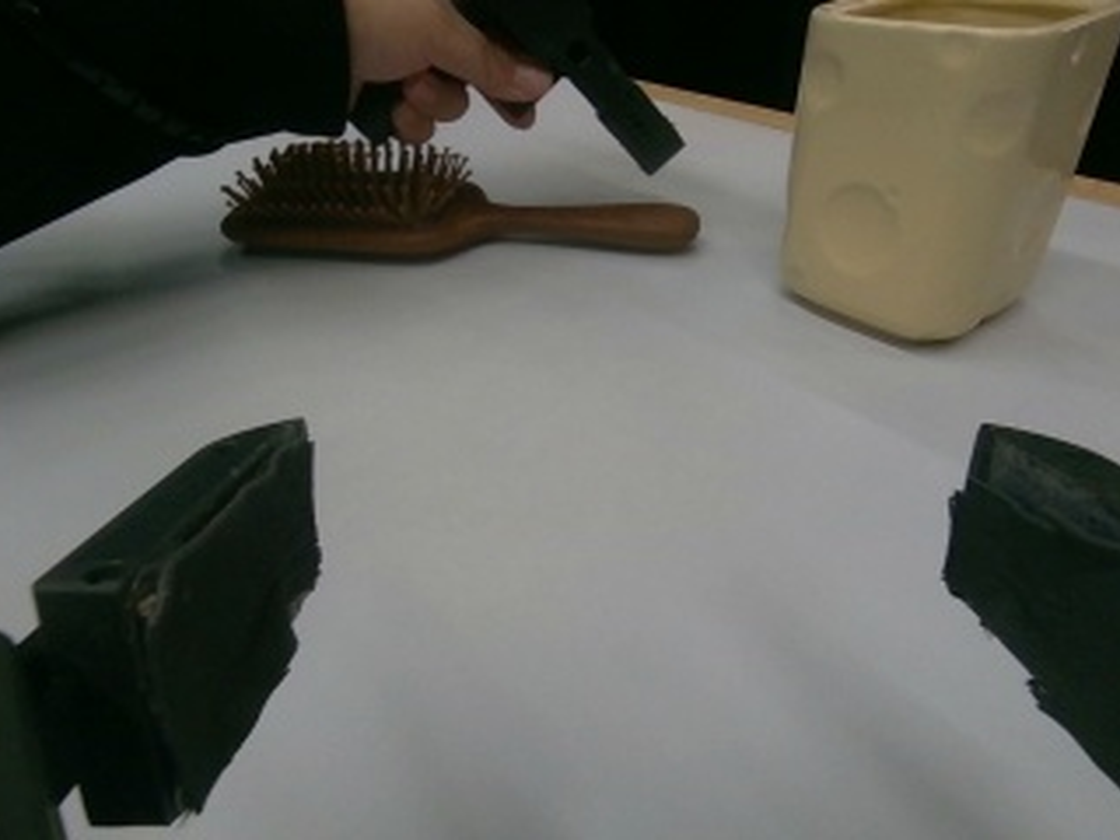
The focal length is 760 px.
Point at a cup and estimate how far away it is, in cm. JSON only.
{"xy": [950, 85], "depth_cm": 23.1}
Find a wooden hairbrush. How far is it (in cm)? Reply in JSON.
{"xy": [341, 197], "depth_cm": 37.4}
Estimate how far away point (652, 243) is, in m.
0.361
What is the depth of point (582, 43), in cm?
31.9
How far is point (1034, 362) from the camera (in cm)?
27.6
